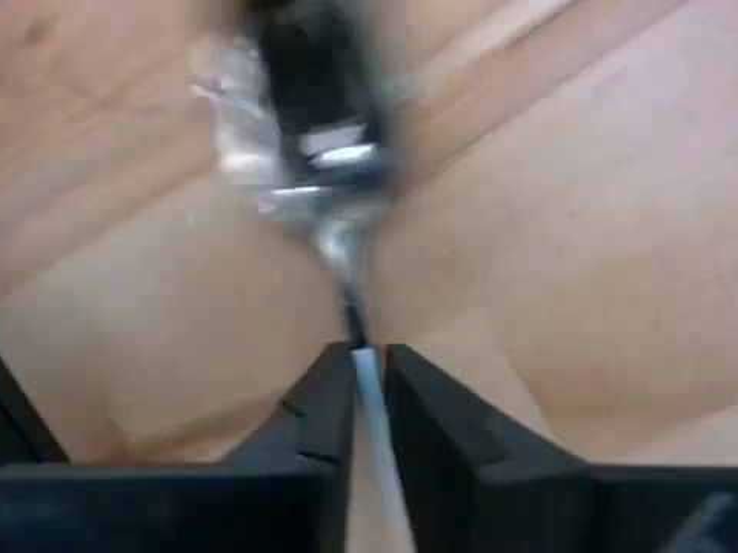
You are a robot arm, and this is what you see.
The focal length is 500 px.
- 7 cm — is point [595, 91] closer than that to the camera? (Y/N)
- N.
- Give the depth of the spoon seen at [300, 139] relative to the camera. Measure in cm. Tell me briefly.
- It's about 9.6 cm away.
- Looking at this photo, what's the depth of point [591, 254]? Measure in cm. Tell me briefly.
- Depth: 10.7 cm.
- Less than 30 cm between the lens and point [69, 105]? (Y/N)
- Y.
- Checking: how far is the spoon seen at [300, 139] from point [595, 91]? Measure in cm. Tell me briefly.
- Around 6.0 cm.
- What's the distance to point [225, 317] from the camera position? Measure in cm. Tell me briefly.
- 11.0 cm.
